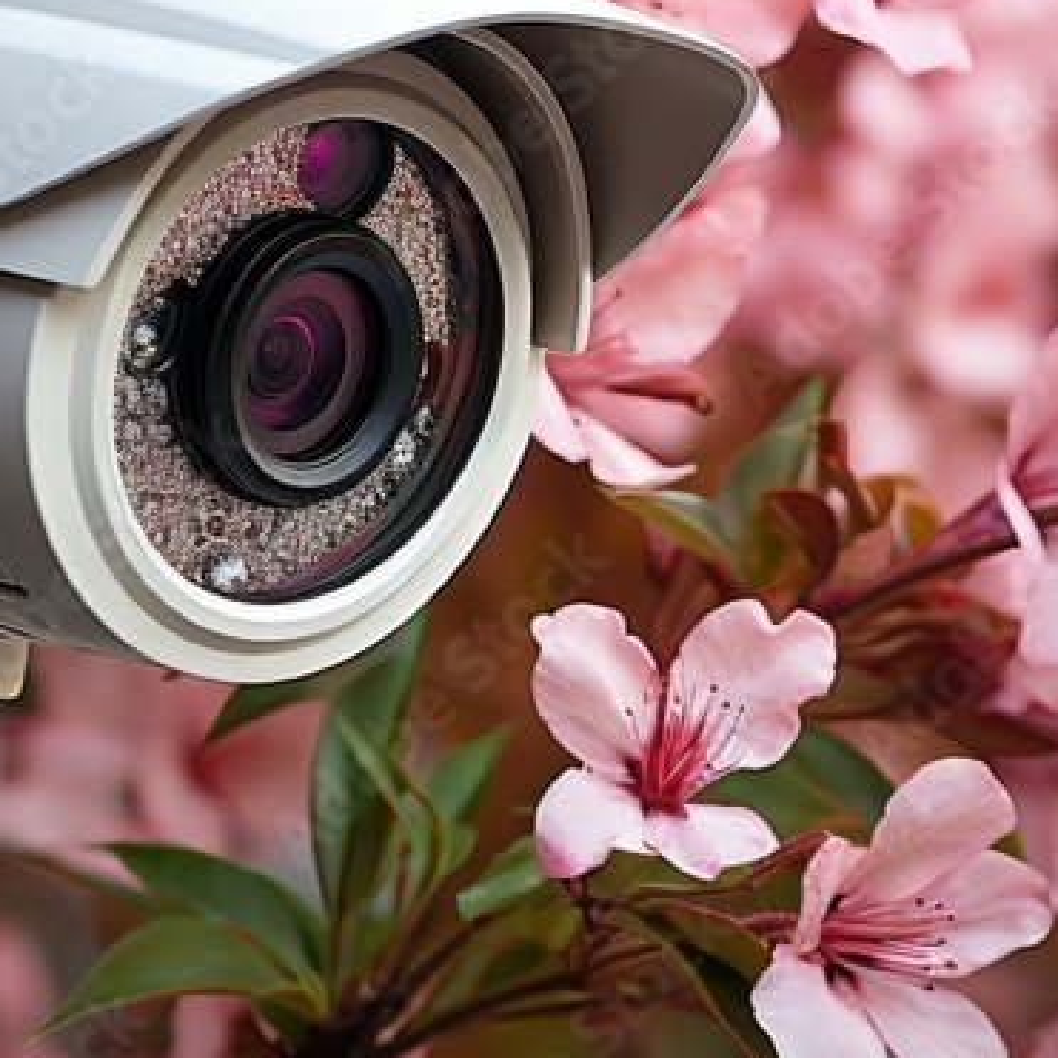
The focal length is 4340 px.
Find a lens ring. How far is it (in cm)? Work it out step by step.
Position in the image: (306, 366)
Endpoints: (258, 500), (337, 221)
Span in pixels = √((337 − 258)² + (500 − 221)²) = 290 px
Physical span ≈ 2.9 cm
Distance = focal length × physical span / span in pixels = 4340 × 2.9 / 290 = 43.4 cm
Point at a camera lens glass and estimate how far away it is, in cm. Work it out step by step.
Position in the image: (306, 360)
Endpoints: (221, 594), (397, 132)
Span in pixels = √((397 − 221)² + (594 − 132)²) = 494 px
Physical span ≈ 4.8 cm
Distance = focal length × physical span / span in pixels = 4340 × 4.8 / 494 = 42.2 cm
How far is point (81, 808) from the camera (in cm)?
64.0
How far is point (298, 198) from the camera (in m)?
0.421
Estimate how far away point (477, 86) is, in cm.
43.3
